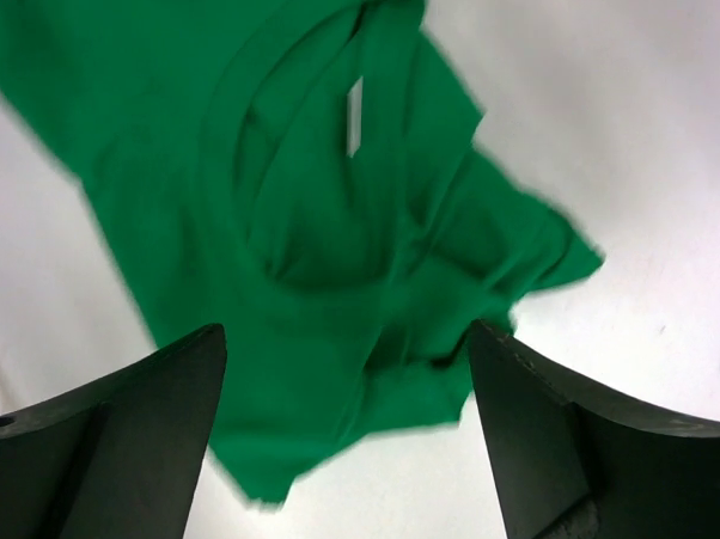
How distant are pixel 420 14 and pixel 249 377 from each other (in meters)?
0.206

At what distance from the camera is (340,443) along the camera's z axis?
0.243 meters

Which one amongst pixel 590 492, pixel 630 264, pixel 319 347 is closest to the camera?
pixel 590 492

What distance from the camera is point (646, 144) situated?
0.278 m

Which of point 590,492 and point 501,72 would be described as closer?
point 590,492

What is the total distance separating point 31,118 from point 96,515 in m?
0.241

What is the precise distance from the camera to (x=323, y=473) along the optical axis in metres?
0.277

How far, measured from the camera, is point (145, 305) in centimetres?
26.5

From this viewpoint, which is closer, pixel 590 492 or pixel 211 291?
pixel 590 492

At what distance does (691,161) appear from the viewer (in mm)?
278

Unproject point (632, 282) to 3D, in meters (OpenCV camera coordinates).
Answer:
(0.163, 0.008, 0.279)

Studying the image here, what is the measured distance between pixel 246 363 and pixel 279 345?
2.1 centimetres

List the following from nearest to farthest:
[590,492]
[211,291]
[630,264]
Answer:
[590,492], [211,291], [630,264]

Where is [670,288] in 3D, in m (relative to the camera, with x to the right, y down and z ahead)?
(0.186, 0.012, 0.280)

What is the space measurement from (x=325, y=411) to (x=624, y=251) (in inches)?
7.78

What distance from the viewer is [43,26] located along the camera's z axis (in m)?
0.243

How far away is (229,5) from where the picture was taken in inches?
9.30

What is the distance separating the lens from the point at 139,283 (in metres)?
0.265

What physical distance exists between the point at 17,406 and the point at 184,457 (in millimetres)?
220

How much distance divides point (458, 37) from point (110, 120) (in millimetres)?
199

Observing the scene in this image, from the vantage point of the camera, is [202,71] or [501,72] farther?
[501,72]

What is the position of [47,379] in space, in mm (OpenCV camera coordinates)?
(-180, 63, 271)

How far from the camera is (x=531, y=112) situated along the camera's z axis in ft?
0.904
